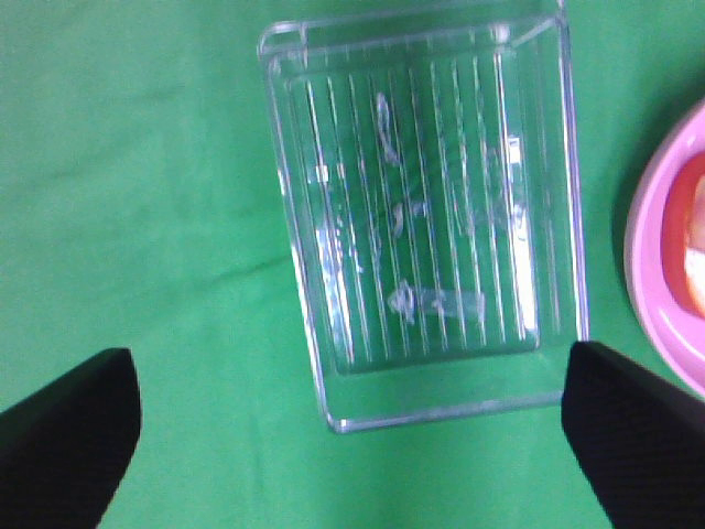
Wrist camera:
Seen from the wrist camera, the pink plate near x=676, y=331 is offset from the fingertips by 18 centimeters to the right.
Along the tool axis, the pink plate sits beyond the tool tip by 16 centimeters.
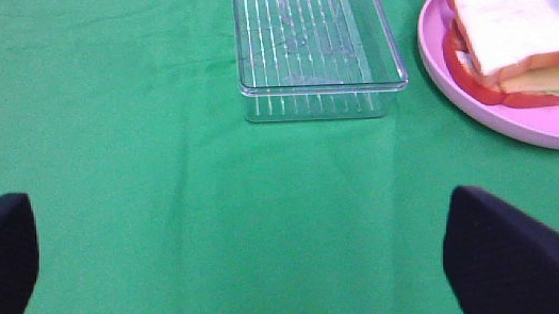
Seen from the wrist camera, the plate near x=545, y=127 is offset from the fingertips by 26 centimeters to the right.
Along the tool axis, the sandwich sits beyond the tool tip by 32 centimeters.
